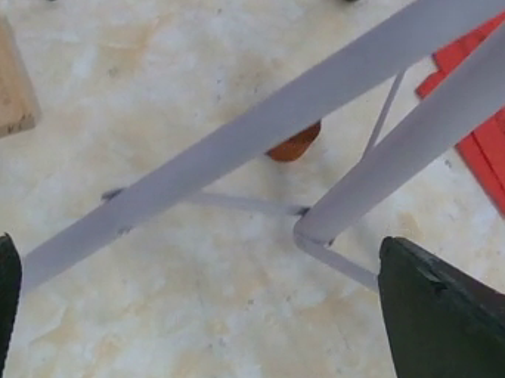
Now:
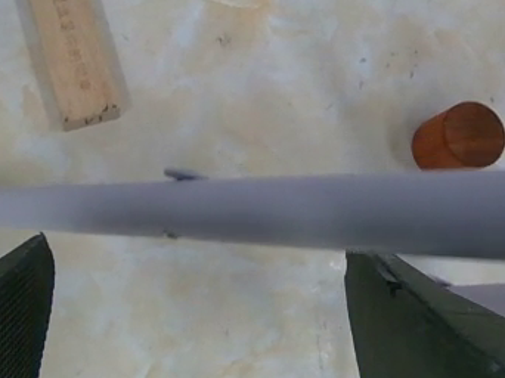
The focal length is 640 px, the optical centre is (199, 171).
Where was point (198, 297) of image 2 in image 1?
[101, 255]
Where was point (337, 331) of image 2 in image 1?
[212, 276]
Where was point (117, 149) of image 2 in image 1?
[34, 151]
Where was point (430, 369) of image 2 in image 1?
on the gripper
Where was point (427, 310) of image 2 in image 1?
on the gripper
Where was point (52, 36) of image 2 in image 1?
out of view
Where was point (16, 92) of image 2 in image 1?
out of view
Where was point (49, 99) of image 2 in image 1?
out of view
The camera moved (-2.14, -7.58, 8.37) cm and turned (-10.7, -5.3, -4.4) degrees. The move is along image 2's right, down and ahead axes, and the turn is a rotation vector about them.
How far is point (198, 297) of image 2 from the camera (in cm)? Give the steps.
Match in image 1: (101, 255)
Lens distortion: small
Corrected for the turn = (101, 255) rotated by (10.7, 5.3, 4.4) degrees = (160, 129)
Disparity in y = 129 - 297 = -168 px
Pixels from centre = 129 - 171 = -42 px
Depth = (focal length · move down - pixels from centre · move ahead) / disparity = (640 · (-7.58) - (-42) · 8.37) / (-168) = (-4851.2 - (-351.54)) / (-168) = -4499.66 / (-168) = 26.8 cm
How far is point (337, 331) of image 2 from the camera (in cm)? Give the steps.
Match in image 1: (212, 276)
Lens distortion: small
Corrected for the turn = (212, 276) rotated by (10.7, 5.3, 4.4) degrees = (268, 159)
Disparity in y = 159 - 331 = -172 px
Pixels from centre = 159 - 171 = -12 px
Depth = (focal length · move down - pixels from centre · move ahead) / disparity = (640 · (-7.58) - (-12) · 8.37) / (-172) = (-4851.2 - (-100.44)) / (-172) = -4750.76 / (-172) = 27.6 cm
